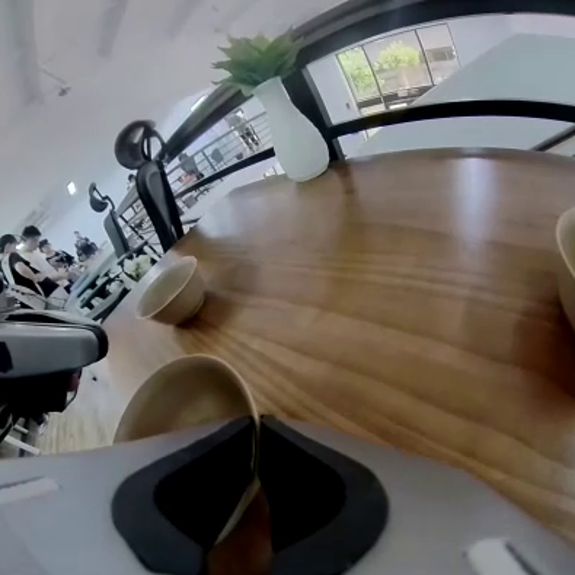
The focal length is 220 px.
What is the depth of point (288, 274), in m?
0.26
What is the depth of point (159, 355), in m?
0.29
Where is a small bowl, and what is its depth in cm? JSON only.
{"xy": [173, 284], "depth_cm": 34.8}
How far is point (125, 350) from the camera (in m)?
0.37
